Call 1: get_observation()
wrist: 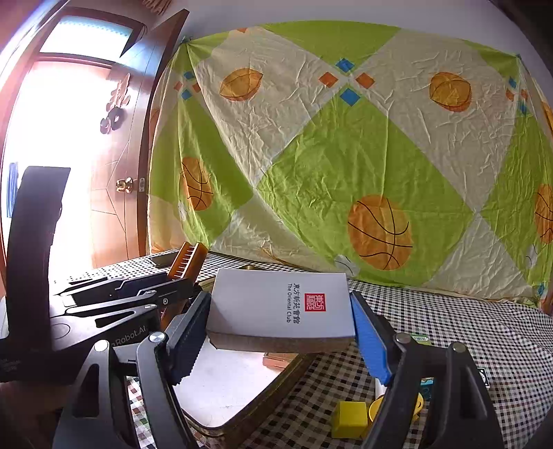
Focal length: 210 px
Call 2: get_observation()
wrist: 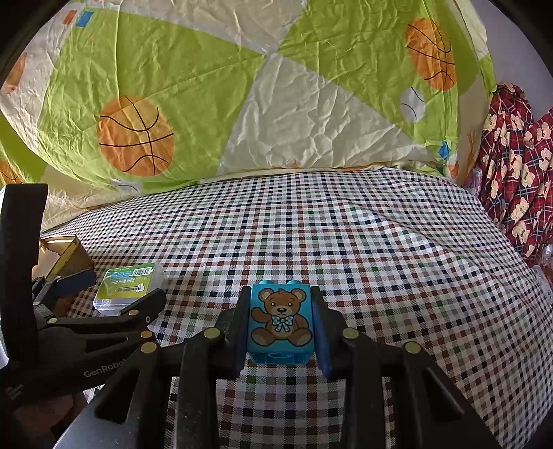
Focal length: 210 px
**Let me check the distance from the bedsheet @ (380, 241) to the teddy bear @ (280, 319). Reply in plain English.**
A straight line from the bedsheet @ (380, 241) to the teddy bear @ (280, 319) would be 16 centimeters long.

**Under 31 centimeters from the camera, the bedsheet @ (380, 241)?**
yep

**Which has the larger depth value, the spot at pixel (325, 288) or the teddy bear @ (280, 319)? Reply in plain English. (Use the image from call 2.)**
Of the spot at pixel (325, 288) and the teddy bear @ (280, 319), the one with the larger depth is the spot at pixel (325, 288).

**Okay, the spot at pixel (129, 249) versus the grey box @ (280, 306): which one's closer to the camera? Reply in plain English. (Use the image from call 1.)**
Of the grey box @ (280, 306) and the spot at pixel (129, 249), the one nearer the lens is the grey box @ (280, 306).

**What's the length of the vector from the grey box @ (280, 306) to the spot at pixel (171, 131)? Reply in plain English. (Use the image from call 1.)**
The estimated distance from the spot at pixel (171, 131) to the grey box @ (280, 306) is 73 centimeters.

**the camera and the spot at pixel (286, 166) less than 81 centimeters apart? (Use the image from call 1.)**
yep

